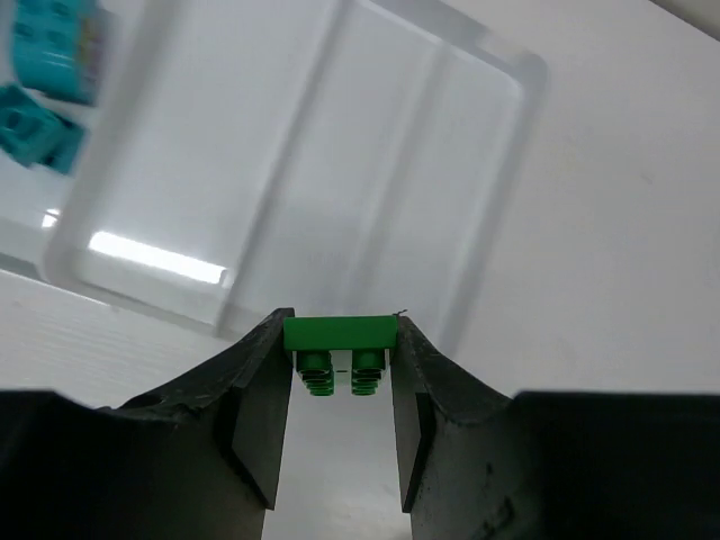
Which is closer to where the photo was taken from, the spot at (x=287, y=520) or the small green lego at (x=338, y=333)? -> the small green lego at (x=338, y=333)
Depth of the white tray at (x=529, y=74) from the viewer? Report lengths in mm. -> 356 mm
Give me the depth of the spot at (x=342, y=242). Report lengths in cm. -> 32.1 cm
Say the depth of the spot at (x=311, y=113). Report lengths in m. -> 0.314 m
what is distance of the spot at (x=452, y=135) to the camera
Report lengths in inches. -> 13.4 in
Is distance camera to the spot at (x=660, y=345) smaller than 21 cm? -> nope
